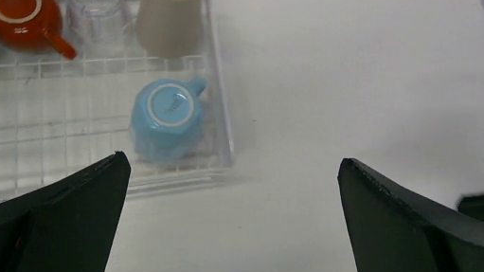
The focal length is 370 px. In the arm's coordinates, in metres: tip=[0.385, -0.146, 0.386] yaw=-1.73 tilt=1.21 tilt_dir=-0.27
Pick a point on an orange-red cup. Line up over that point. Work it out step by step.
Orange-red cup: at (20, 12)
Going straight down, the gripper lands at: (163, 214)
Offset right in the image ≈ -0.183 m
Offset up in the image ≈ 0.209 m
Image right, in the arm's axes = (cos(yaw), sin(yaw)) = (cos(-1.73), sin(-1.73)) = (-0.159, -0.987)
Image up, in the arm's axes = (-sin(yaw), cos(yaw)) = (0.987, -0.159)
Move = offset right * image right + offset up * image up = -0.183 * (-0.159, -0.987) + 0.209 * (0.987, -0.159) = (0.235, 0.147) m
Goal = tip + move = (0.385, -0.146) + (0.235, 0.147) = (0.620, 0.001) m
Distance to move = sqrt(0.235^2 + 0.147^2) = 0.277 m
Lined up before moving (within 0.02 m)? 0.277 >= 0.02, so no
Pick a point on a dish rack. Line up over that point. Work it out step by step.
Dish rack: at (35, 117)
Going straight down, the gripper lands at: (163, 214)
Offset right in the image ≈ -0.175 m
Offset up in the image ≈ 0.118 m
Image right, in the arm's axes = (cos(yaw), sin(yaw)) = (cos(-1.73), sin(-1.73)) = (-0.159, -0.987)
Image up, in the arm's axes = (-sin(yaw), cos(yaw)) = (0.987, -0.159)
Move = offset right * image right + offset up * image up = -0.175 * (-0.159, -0.987) + 0.118 * (0.987, -0.159) = (0.144, 0.154) m
Goal = tip + move = (0.385, -0.146) + (0.144, 0.154) = (0.529, 0.008) m
Distance to move = sqrt(0.144^2 + 0.154^2) = 0.211 m
Lined up before moving (within 0.02 m)? 0.211 >= 0.02, so no
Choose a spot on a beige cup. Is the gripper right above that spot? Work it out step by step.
Beige cup: at (168, 25)
Going straight down, the gripper lands at: (163, 214)
Offset right in the image ≈ -0.020 m
Offset up in the image ≈ 0.208 m
Image right, in the arm's axes = (cos(yaw), sin(yaw)) = (cos(-1.73), sin(-1.73)) = (-0.159, -0.987)
Image up, in the arm's axes = (-sin(yaw), cos(yaw)) = (0.987, -0.159)
Move = offset right * image right + offset up * image up = -0.020 * (-0.159, -0.987) + 0.208 * (0.987, -0.159) = (0.208, -0.013) m
Goal = tip + move = (0.385, -0.146) + (0.208, -0.013) = (0.593, -0.159) m
Distance to move = sqrt(0.208^2 + (-0.013)^2) = 0.208 m
Lined up (within 0.02 m)? 0.208 >= 0.02, so no
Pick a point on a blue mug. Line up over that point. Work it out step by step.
Blue mug: at (166, 129)
Going straight down, the gripper lands at: (163, 214)
Offset right in the image ≈ -0.014 m
Offset up in the image ≈ 0.074 m
Image right, in the arm's axes = (cos(yaw), sin(yaw)) = (cos(-1.73), sin(-1.73)) = (-0.159, -0.987)
Image up, in the arm's axes = (-sin(yaw), cos(yaw)) = (0.987, -0.159)
Move = offset right * image right + offset up * image up = -0.014 * (-0.159, -0.987) + 0.074 * (0.987, -0.159) = (0.075, 0.002) m
Goal = tip + move = (0.385, -0.146) + (0.075, 0.002) = (0.460, -0.144) m
Distance to move = sqrt(0.075^2 + 0.002^2) = 0.075 m
Lined up before moving (within 0.02 m)? 0.075 >= 0.02, so no
